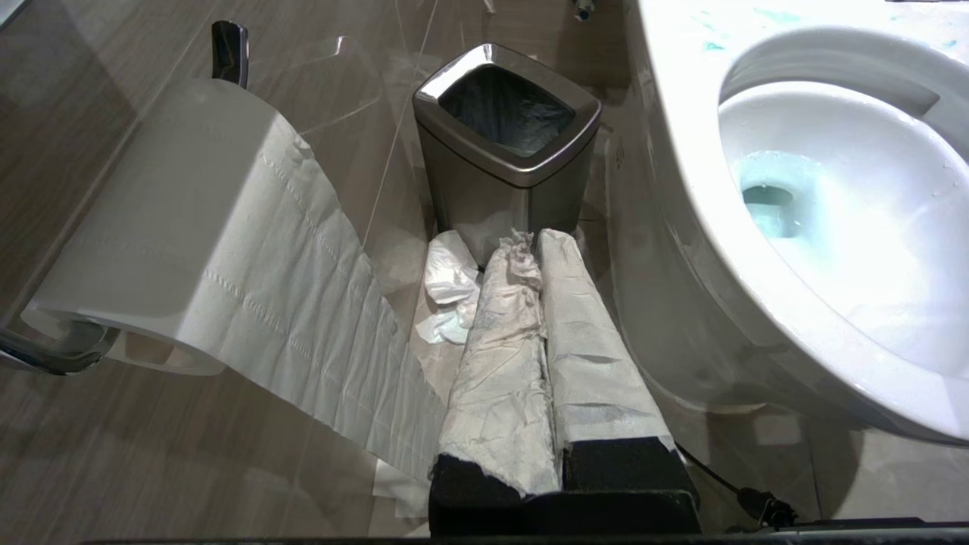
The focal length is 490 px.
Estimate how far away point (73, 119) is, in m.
0.22
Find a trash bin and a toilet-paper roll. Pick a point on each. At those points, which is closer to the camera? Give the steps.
Trash bin: at (506, 116), depth: about 76.1 cm
Toilet-paper roll: at (213, 262), depth: about 17.8 cm
Comparison: 17.8 < 76.1
Answer: toilet-paper roll
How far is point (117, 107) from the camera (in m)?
0.24
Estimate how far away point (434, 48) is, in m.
0.80
